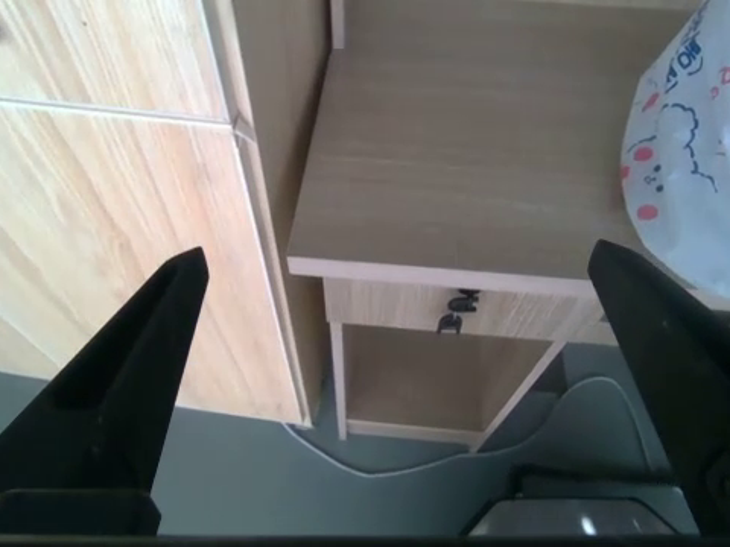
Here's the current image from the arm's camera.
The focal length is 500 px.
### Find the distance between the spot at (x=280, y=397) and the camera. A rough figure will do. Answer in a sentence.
The spot at (x=280, y=397) sits about 89 cm away.

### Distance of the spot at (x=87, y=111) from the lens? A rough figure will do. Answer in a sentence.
The depth is 40 cm.

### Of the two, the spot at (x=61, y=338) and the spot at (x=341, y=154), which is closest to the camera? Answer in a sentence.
The spot at (x=341, y=154) is closer to the camera.

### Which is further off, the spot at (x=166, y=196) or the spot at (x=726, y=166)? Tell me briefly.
The spot at (x=166, y=196).

